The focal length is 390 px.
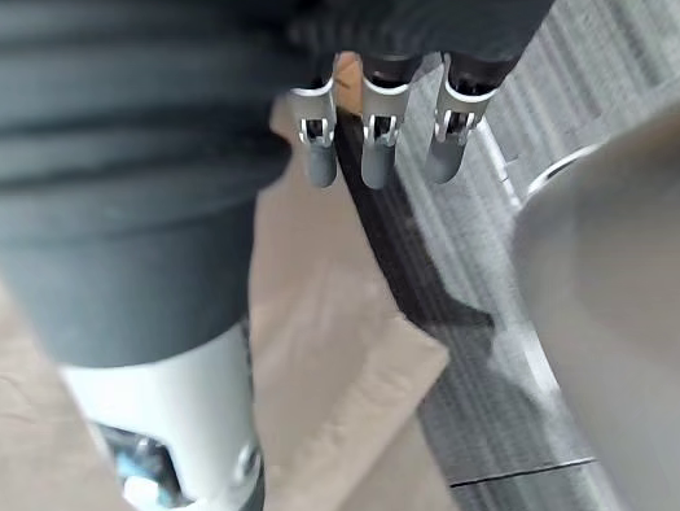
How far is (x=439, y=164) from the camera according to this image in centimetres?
15.7

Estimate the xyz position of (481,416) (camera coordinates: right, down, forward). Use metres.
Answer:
(0.229, 0.262, 0.617)

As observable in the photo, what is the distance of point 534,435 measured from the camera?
0.582 meters

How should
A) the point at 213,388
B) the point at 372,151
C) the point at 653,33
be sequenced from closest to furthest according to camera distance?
the point at 213,388 → the point at 372,151 → the point at 653,33

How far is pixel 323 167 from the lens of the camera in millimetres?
167

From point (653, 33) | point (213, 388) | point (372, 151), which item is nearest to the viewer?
point (213, 388)

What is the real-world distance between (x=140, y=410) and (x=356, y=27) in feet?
0.227

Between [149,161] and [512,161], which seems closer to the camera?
[149,161]

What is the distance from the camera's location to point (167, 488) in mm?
68

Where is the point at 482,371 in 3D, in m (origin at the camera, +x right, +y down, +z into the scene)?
(0.230, 0.188, 0.617)

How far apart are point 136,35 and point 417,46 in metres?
0.044

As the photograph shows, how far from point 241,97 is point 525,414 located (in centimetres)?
67.1

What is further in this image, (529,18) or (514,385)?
(514,385)

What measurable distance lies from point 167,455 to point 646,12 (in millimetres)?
722

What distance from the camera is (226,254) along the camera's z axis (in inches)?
2.46

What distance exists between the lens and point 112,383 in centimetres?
6.3

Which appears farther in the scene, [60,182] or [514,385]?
[514,385]

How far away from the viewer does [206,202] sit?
0.178 ft

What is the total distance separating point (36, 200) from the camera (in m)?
0.048

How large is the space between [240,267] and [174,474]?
0.038 meters

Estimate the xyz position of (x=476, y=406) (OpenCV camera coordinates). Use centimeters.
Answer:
(22.2, 24.7, 62.1)

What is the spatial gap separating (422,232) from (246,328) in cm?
61.0

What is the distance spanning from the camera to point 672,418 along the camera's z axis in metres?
0.119
